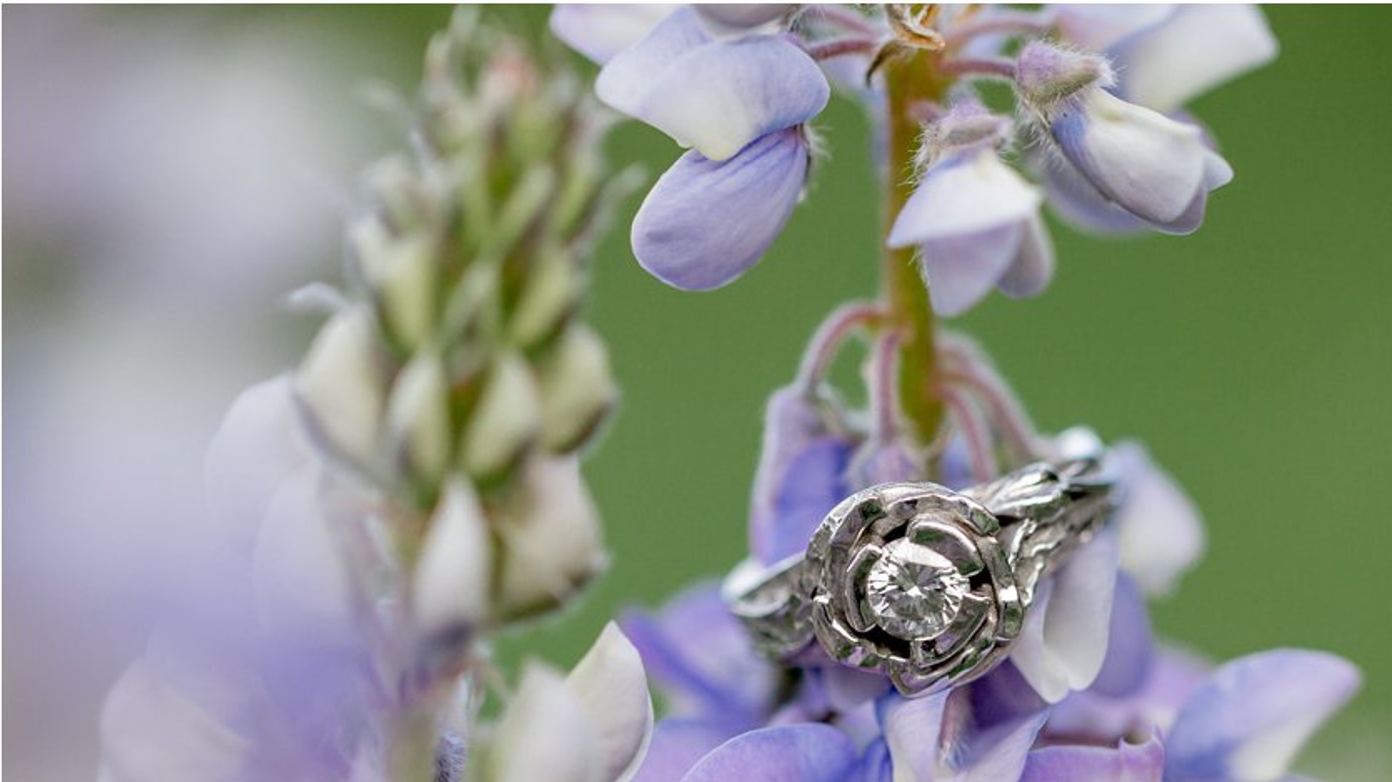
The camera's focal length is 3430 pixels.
Q: What is the depth value of the flower cluster near 392,689, in centimeters?
A: 14.6 cm
Q: Depth reading at the flower stem near 902,262, in centimeters?
A: 18.6 cm
Q: I'd like the real length of the rose-shaped ring setting near 924,574, please. Report lengths in centimeters.
A: 2.0 cm
